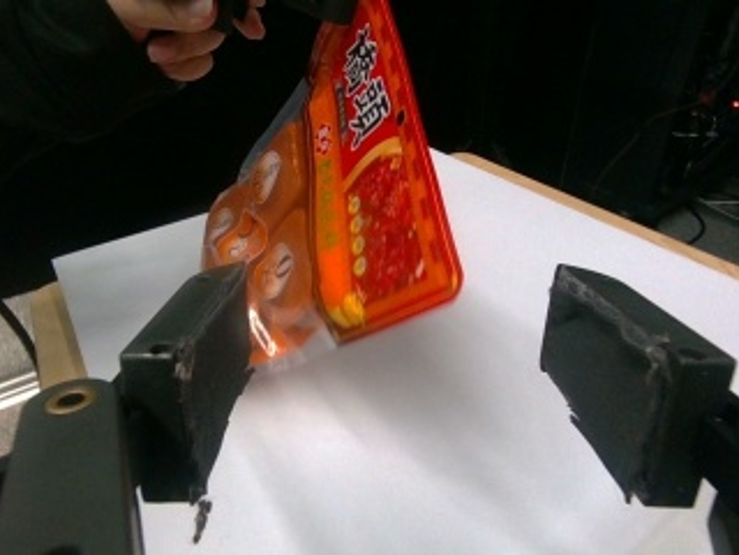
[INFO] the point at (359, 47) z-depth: 276 mm
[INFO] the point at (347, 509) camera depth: 285 mm
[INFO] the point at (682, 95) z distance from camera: 1447 mm
